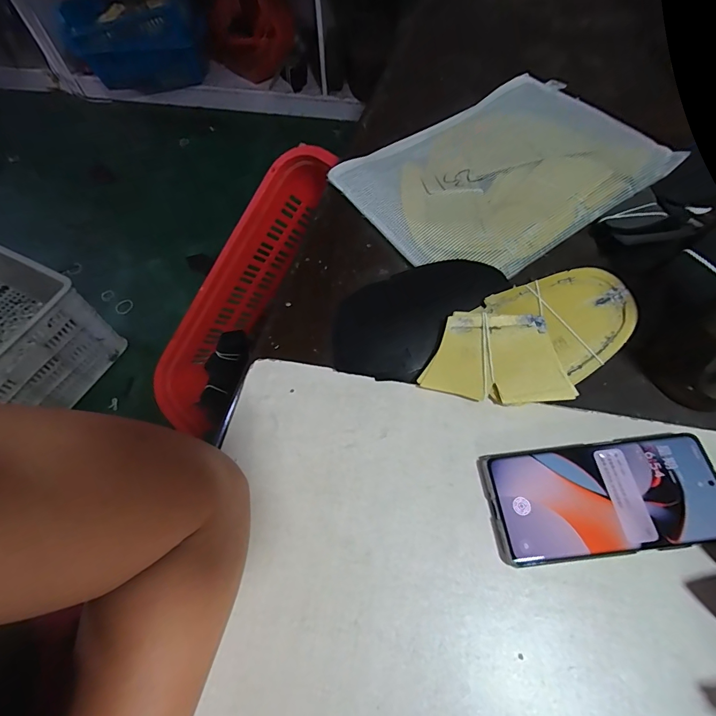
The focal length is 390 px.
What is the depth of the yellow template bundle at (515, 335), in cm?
33.6
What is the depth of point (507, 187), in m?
0.423
